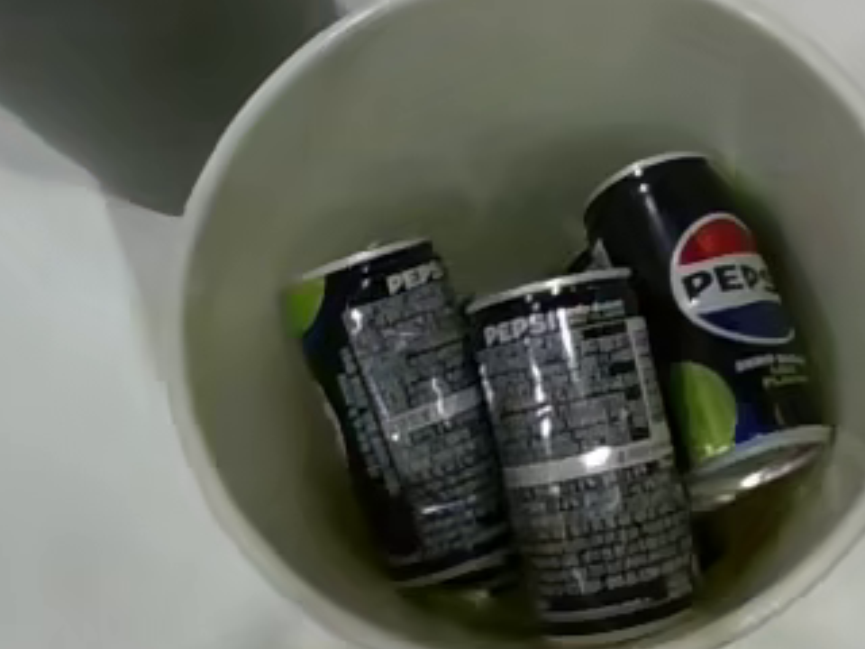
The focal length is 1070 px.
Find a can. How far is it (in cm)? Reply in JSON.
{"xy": [598, 504], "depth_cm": 30.7}
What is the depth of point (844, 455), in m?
0.305
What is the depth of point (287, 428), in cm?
34.8
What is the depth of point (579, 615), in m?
0.308
